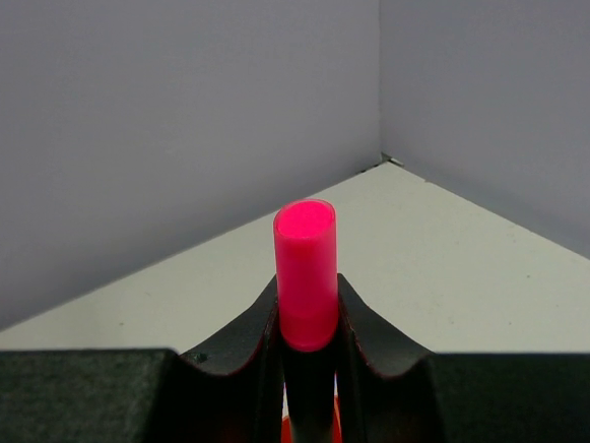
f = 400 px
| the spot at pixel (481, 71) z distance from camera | 49.6 centimetres |
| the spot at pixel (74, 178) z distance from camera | 49.2 centimetres |
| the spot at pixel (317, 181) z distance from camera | 68.6 centimetres |
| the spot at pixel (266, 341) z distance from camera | 8.7 centimetres |
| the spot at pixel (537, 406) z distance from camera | 3.0 centimetres |
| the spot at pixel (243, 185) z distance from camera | 61.6 centimetres |
